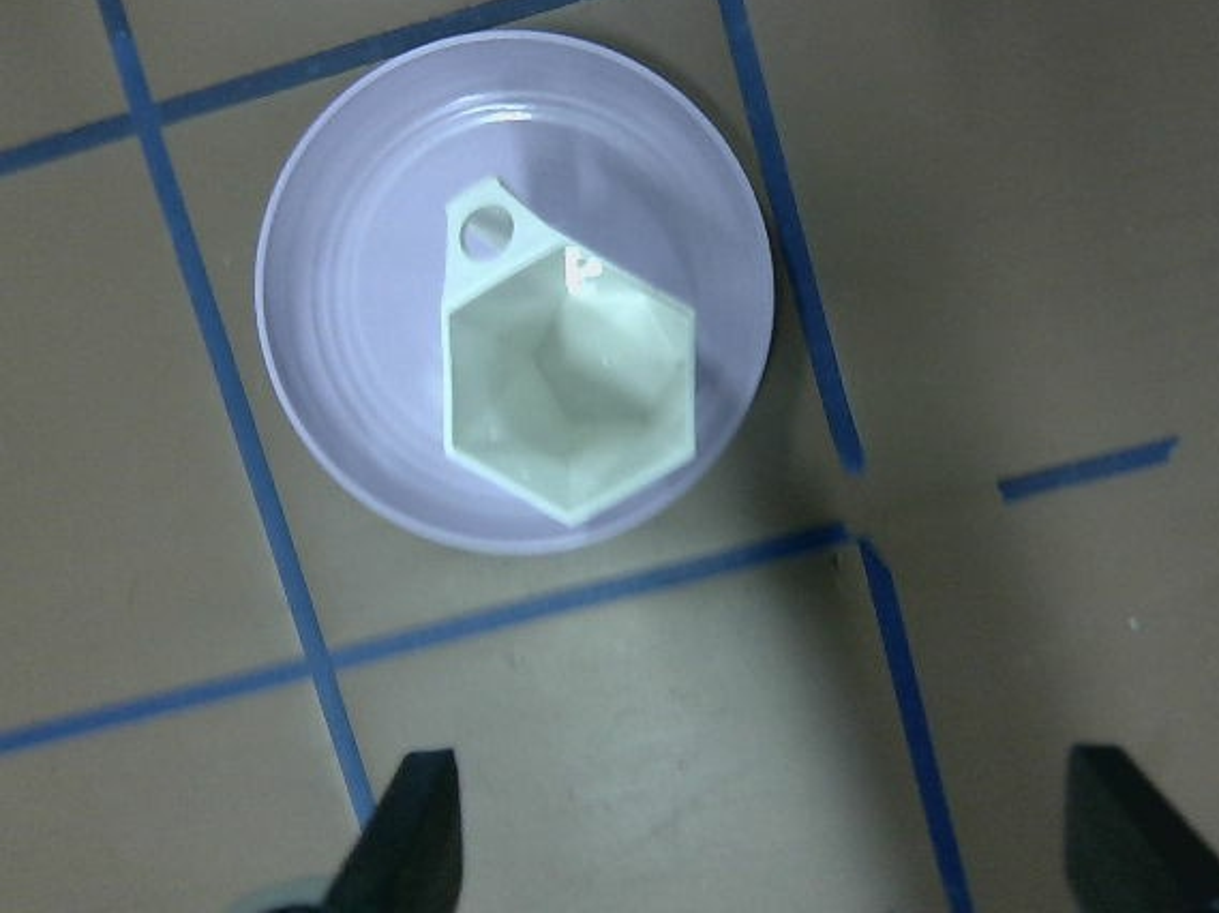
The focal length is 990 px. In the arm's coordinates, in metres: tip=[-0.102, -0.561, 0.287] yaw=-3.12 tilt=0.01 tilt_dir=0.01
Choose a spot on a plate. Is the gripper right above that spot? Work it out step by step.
Plate: pixel (352, 316)
Where the gripper would land: (728, 465)
Offset right in the picture ≈ -0.162 m
Offset up in the picture ≈ 0.068 m
Picture right, in the arm's axes = (cos(yaw), sin(yaw)) = (cos(-3.12), sin(-3.12)) = (-1.000, -0.022)
Picture up, in the arm's axes = (-sin(yaw), cos(yaw)) = (0.022, -1.000)
Move = offset right · picture right + offset up · picture up = -0.162 · (-1.000, -0.022) + 0.068 · (0.022, -1.000) = (0.163, -0.064) m
Target = tip + move = (-0.102, -0.561) + (0.163, -0.064) = (0.061, -0.625) m
Length of the move = √(0.163² + (-0.064)²) = 0.175 m
Lined up (within 0.02 m)? 0.175 ≥ 0.02, so no
